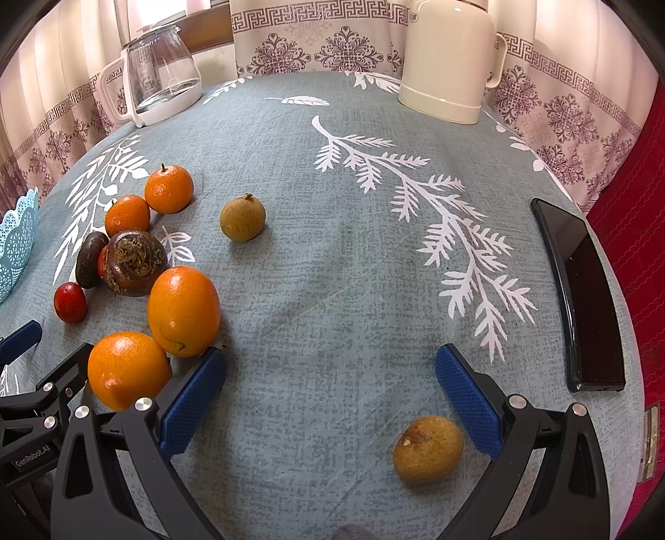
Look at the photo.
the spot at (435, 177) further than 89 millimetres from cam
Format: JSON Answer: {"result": true}
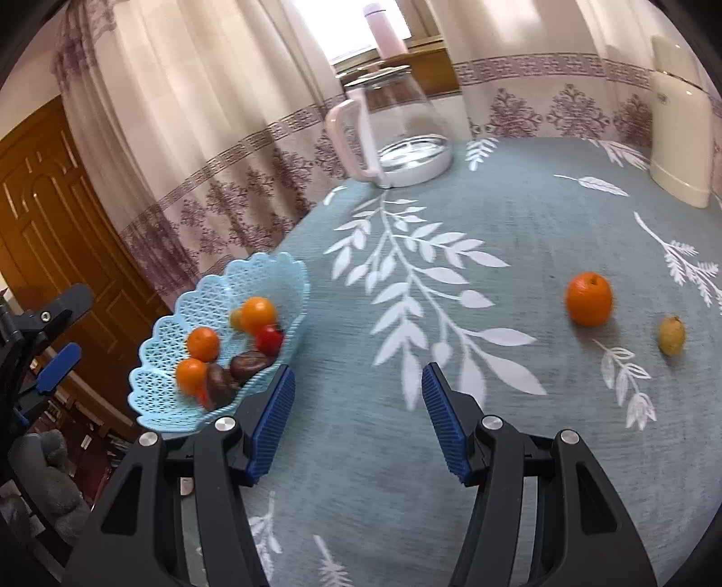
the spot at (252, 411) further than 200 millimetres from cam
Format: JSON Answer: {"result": false}
